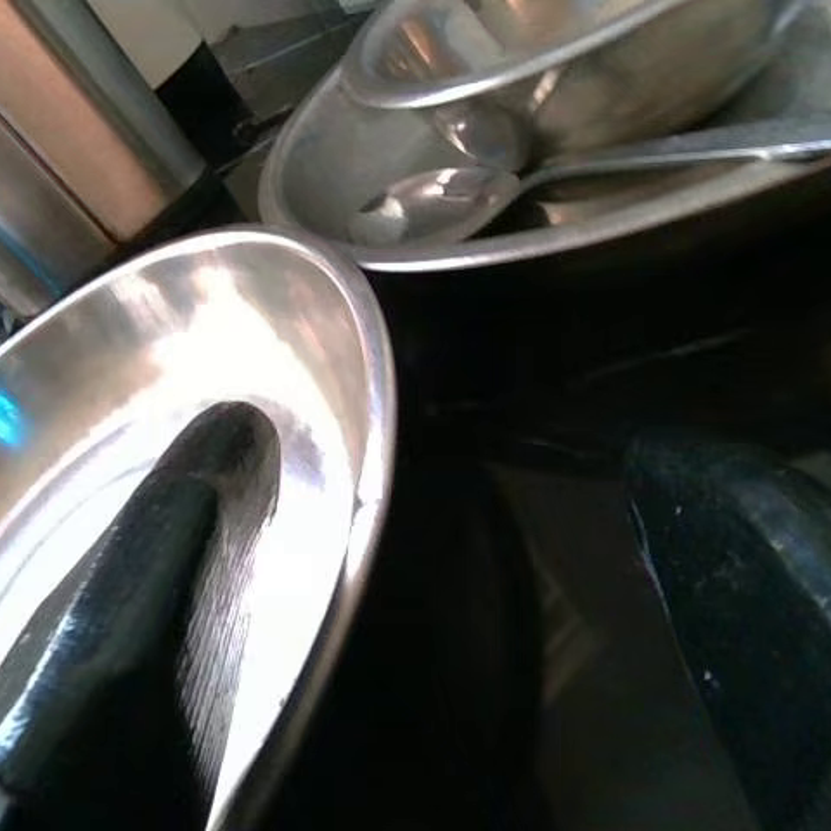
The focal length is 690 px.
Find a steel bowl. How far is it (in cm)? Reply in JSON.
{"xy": [592, 73], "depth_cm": 13.2}
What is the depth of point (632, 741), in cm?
9.1
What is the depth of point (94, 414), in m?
0.21
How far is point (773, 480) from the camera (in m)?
0.07
